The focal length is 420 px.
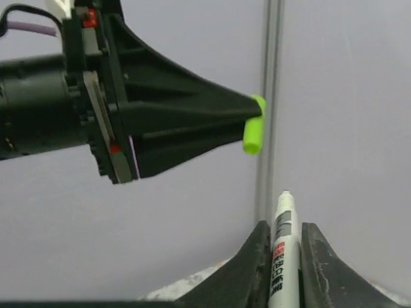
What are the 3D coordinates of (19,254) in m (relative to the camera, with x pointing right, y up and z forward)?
(-0.278, -0.157, 0.703)

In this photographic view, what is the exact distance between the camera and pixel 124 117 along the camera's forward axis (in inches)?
9.46

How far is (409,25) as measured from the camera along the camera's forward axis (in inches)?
26.29

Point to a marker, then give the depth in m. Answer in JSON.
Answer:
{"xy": [283, 264], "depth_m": 0.120}

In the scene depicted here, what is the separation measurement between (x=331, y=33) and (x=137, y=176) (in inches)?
25.24

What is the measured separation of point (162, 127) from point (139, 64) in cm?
5.7

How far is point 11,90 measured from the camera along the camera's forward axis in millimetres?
265

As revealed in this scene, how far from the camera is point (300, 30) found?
85.4 centimetres

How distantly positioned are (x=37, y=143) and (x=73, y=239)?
51.3 cm

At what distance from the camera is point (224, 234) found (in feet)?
3.162

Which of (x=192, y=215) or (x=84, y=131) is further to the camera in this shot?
(x=192, y=215)

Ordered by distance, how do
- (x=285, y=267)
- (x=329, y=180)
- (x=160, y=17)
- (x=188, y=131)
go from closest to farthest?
1. (x=285, y=267)
2. (x=188, y=131)
3. (x=160, y=17)
4. (x=329, y=180)

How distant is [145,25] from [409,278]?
0.656 meters

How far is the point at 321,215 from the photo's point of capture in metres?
0.886

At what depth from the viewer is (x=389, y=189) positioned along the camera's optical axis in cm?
74.3

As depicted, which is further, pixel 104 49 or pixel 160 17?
pixel 160 17

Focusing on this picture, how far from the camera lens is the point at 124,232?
0.805 metres

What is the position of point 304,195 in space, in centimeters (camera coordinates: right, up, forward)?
(22.1, -9.2, 91.5)
